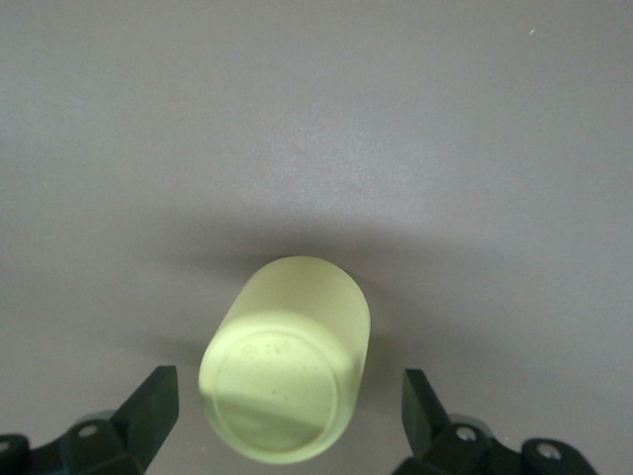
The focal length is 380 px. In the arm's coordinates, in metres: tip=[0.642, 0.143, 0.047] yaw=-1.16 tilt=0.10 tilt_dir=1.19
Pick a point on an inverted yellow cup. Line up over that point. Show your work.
Inverted yellow cup: at (288, 372)
Going straight down, the gripper lands at: (293, 378)
Gap right in the picture ≈ 0.003 m
Gap up in the picture ≈ 0.016 m
Picture right, in the arm's axes = (cos(yaw), sin(yaw)) = (cos(-1.16), sin(-1.16)) = (0.399, -0.917)
Picture up, in the arm's axes = (-sin(yaw), cos(yaw)) = (0.917, 0.399)
Move = gap right × picture right + gap up × picture up = 0.003 × (0.399, -0.917) + 0.016 × (0.917, 0.399) = (0.016, 0.004) m
New position = tip + move = (0.642, 0.143) + (0.016, 0.004) = (0.658, 0.147) m
Length of the move = √(0.016² + 0.004²) = 0.016 m
Lined up before moving (within 0.02 m)? 0.016 < 0.02, so yes
